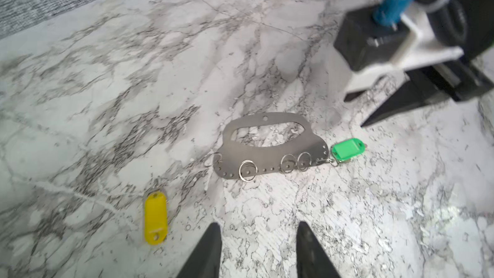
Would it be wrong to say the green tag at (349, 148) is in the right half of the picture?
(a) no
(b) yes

a

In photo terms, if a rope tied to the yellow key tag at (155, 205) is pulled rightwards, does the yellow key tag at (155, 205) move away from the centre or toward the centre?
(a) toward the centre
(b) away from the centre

a

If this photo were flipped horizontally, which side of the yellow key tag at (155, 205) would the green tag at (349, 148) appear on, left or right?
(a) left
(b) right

a

